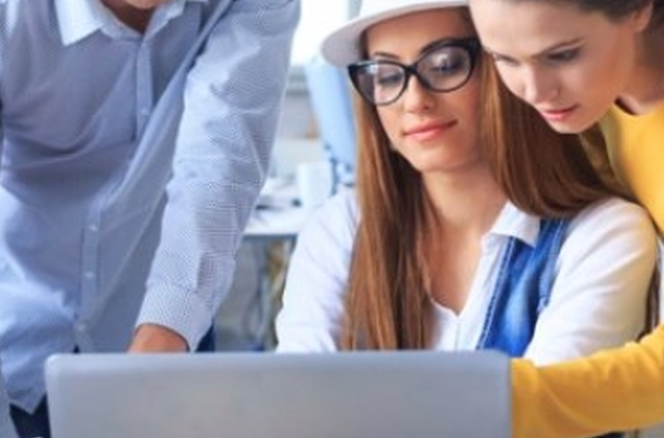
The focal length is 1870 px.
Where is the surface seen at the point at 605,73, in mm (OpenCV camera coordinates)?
(256, -136, 1739)

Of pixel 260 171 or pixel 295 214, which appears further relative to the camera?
pixel 295 214

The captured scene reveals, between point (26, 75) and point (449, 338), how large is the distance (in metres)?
0.79

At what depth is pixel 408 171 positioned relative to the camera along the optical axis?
2.03 m

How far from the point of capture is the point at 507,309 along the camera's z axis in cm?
199

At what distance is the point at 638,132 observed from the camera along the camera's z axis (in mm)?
1913

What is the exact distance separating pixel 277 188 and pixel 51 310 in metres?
3.60

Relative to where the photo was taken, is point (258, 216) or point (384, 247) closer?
point (384, 247)

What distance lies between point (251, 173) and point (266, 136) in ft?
0.35

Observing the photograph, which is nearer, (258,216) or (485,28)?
(485,28)

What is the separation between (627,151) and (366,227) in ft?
0.96

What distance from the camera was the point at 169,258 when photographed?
2277 mm

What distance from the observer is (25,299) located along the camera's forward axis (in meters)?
2.73

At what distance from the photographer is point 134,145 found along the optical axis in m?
2.62

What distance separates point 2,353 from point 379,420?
1.42 metres

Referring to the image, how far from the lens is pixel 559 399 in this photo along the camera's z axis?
64.6 inches

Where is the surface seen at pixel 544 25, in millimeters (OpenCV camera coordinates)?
(196, -179, 1712)

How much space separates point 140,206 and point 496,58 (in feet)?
3.22

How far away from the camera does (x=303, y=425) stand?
56.7 inches

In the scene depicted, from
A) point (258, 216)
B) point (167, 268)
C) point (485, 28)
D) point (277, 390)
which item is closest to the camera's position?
point (277, 390)

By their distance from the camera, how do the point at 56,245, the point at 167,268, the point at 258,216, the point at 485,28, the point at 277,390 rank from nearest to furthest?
1. the point at 277,390
2. the point at 485,28
3. the point at 167,268
4. the point at 56,245
5. the point at 258,216

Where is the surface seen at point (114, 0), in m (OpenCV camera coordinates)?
(-0.29, -0.29, 2.49)

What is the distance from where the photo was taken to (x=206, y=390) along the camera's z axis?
1.44 meters
